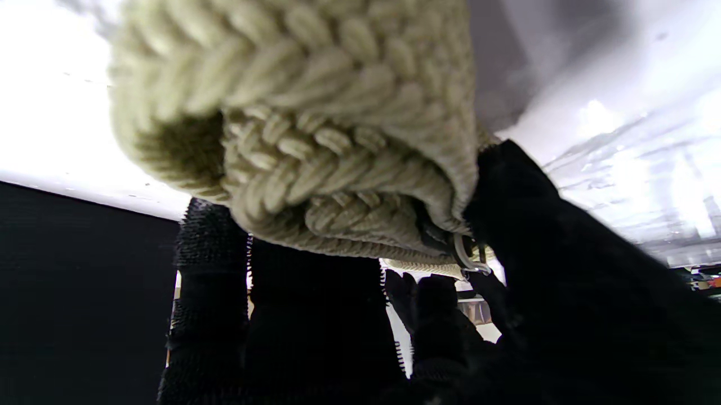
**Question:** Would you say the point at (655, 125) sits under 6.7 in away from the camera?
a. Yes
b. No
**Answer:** a

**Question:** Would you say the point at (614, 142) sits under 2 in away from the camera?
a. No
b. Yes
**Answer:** a

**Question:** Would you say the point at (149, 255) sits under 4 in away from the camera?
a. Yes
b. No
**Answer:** b

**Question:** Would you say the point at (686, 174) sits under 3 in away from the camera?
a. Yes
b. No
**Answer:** b

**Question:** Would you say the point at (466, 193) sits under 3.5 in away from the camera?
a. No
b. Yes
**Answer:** b

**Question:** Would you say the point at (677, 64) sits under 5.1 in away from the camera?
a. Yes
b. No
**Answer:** a

